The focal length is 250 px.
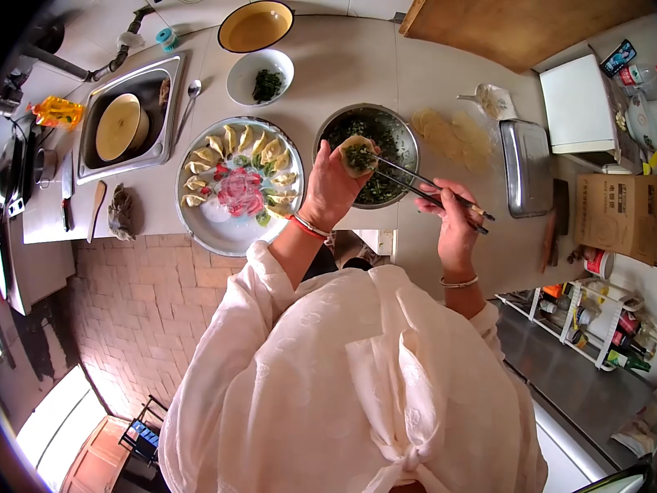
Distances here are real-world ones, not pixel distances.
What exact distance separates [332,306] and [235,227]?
394 millimetres

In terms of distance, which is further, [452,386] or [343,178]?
[343,178]

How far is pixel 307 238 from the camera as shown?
1.213 feet

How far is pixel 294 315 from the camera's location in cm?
25.3

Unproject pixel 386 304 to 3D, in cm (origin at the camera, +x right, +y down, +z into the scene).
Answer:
(6.0, 6.1, 25.8)

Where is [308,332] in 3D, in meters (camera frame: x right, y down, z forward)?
(-0.019, 0.079, 0.224)

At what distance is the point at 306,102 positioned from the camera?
51.4cm

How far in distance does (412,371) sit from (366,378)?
3.8 centimetres

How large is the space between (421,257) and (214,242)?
1.615 ft

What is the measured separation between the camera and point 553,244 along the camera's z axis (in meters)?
0.59

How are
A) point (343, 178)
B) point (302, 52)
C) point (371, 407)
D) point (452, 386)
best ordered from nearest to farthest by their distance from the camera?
point (371, 407) → point (452, 386) → point (343, 178) → point (302, 52)

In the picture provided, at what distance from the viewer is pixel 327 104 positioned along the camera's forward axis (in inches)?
20.16

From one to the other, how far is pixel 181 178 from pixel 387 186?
19.03 inches

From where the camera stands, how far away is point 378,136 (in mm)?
530

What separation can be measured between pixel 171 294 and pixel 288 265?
4.595ft

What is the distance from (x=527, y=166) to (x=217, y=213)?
0.82 m

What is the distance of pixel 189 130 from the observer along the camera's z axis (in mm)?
522

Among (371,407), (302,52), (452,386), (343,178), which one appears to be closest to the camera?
(371,407)

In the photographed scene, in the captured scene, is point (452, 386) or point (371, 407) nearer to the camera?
point (371, 407)

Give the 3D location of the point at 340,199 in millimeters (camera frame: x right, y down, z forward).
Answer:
(19, -72, 384)

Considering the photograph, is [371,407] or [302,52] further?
[302,52]

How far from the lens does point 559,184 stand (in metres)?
0.56

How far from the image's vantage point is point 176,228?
544 mm
